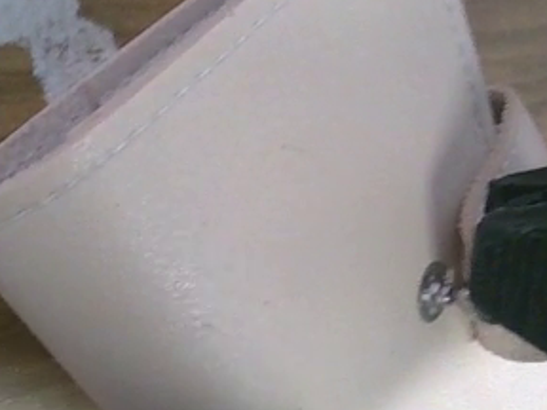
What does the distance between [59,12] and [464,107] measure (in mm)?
56

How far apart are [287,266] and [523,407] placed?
65 millimetres

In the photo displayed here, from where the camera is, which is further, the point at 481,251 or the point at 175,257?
the point at 481,251

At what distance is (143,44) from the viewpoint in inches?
3.28

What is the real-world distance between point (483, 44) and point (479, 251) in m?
0.054

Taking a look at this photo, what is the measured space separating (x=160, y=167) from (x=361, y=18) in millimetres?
34

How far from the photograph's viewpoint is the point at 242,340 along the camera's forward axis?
3.19 inches

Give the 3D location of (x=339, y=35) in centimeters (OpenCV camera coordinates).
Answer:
(0.7, -1.9, 8.9)

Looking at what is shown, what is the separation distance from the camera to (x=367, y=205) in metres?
0.094

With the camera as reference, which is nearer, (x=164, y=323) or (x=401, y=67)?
(x=164, y=323)

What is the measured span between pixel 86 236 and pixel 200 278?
0.043 feet

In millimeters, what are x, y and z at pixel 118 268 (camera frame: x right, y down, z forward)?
(-15, 6, 71)

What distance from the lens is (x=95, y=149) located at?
0.223 feet

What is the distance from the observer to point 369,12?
0.092 metres

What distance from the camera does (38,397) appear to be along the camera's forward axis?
87mm

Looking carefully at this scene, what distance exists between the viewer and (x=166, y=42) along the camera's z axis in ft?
0.262

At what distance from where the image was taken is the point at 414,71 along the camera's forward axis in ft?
0.325

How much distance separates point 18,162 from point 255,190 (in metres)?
0.025

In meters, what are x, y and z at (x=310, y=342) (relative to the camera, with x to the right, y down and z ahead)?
(0.004, 0.017, 0.089)

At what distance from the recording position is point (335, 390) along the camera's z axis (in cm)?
9.2
